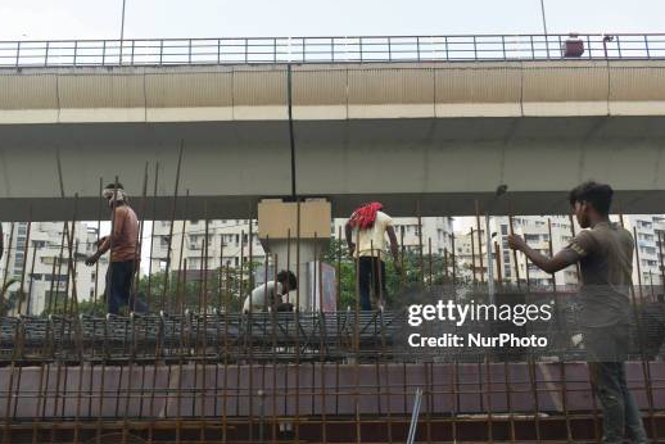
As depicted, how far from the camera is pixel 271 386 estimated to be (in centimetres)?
589

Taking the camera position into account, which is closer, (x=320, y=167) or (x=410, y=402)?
(x=410, y=402)

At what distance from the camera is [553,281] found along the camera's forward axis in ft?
18.4

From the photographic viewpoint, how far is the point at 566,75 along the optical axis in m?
13.3

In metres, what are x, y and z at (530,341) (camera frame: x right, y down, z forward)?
(1.77, 1.07, 5.70)

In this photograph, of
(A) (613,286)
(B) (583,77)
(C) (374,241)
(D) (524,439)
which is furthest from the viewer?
(B) (583,77)

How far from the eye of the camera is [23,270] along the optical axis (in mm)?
6572

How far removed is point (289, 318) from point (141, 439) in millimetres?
1790

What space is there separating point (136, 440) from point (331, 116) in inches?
351

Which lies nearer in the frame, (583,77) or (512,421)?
(512,421)

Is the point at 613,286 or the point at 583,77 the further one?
the point at 583,77

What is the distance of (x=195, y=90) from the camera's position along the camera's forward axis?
1337cm

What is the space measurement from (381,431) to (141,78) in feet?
33.0

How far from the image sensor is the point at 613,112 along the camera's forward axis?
1327cm

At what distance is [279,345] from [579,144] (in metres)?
10.1

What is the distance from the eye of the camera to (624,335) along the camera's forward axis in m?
4.77

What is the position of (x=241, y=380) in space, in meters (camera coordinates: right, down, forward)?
(-0.85, 1.49, 5.96)

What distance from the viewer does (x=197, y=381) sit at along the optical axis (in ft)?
19.5

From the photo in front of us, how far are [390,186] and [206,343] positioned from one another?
891cm

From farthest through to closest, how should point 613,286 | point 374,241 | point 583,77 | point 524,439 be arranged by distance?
point 583,77
point 374,241
point 524,439
point 613,286

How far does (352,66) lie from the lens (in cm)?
1372

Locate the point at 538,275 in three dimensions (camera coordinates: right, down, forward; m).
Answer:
(24.32, 6.30, 75.59)

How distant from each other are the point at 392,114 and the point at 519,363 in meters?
8.22
